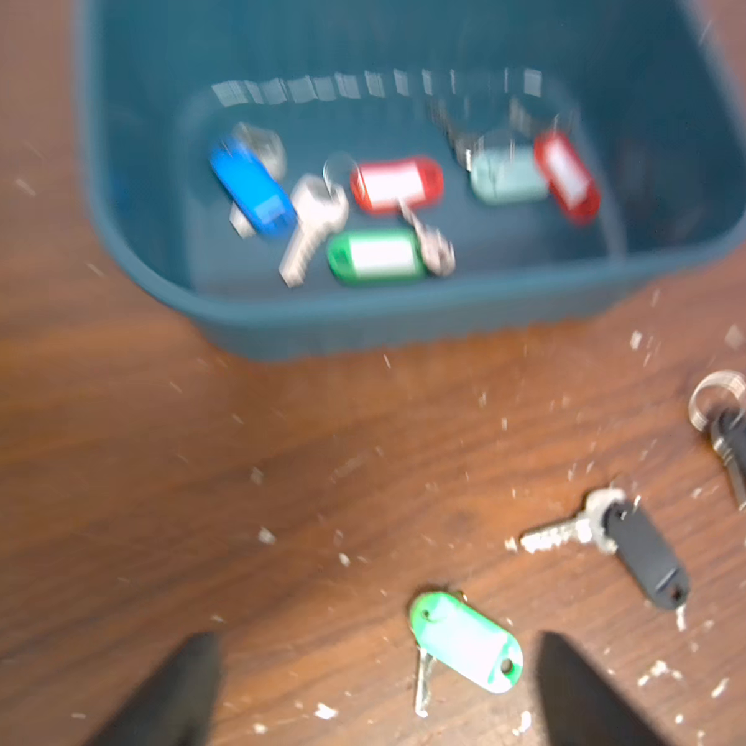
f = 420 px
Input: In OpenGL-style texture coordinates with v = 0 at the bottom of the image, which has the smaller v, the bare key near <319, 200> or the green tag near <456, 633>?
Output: the green tag
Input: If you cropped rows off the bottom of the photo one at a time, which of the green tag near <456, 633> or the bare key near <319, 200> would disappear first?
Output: the green tag
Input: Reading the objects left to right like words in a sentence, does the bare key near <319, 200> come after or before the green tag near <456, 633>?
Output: before
